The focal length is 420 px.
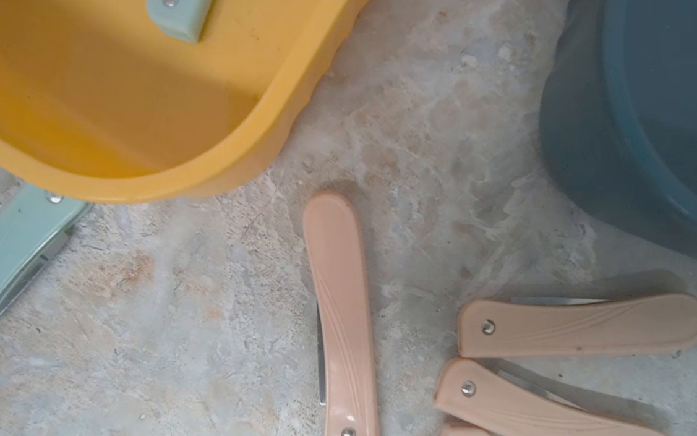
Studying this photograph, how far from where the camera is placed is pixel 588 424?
0.158 m

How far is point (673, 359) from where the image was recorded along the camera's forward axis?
170mm

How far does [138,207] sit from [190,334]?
5.4cm

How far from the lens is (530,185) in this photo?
177mm

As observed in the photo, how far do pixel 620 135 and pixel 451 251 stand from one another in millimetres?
80

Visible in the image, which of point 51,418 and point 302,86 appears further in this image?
point 51,418

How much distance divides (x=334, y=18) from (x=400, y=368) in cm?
12.6

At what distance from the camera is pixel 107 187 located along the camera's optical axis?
0.110 metres

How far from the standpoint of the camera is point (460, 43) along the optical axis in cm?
18.3

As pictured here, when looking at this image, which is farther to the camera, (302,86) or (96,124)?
(96,124)

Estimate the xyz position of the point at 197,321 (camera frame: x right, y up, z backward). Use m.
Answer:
(-0.062, -0.041, -0.174)

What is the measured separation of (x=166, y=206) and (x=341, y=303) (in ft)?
0.271

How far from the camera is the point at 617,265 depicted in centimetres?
17.4

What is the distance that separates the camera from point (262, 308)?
6.87 inches

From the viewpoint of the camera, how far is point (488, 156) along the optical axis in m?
0.178

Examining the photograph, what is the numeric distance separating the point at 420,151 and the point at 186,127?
98 millimetres

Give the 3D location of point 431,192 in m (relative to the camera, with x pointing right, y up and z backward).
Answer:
(0.036, 0.009, -0.178)

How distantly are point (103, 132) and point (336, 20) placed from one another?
0.383ft

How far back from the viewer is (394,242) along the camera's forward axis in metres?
0.176

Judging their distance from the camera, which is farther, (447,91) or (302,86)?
(447,91)

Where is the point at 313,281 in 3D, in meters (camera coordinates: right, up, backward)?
(-0.014, -0.026, -0.176)
